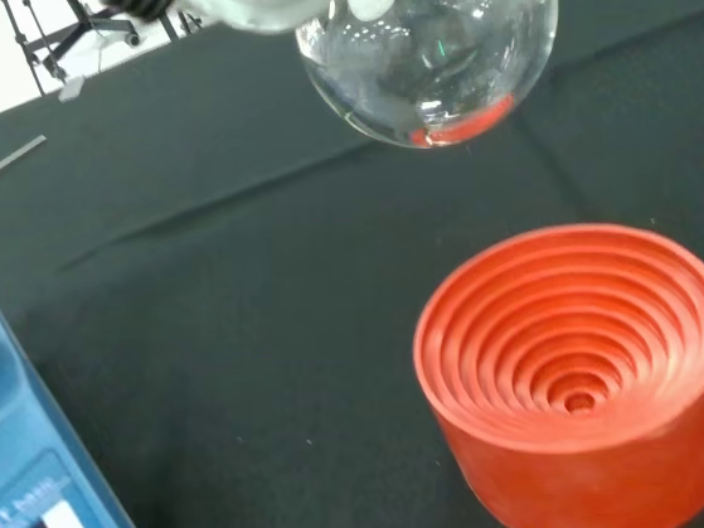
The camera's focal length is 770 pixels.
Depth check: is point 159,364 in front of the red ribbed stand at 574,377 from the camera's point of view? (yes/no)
no

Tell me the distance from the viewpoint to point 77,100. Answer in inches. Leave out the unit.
28.3

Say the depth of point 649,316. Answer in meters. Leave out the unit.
0.257

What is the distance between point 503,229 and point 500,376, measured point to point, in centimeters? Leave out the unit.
11.4

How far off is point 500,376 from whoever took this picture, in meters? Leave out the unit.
0.269

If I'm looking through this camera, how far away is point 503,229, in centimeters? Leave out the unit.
36.6

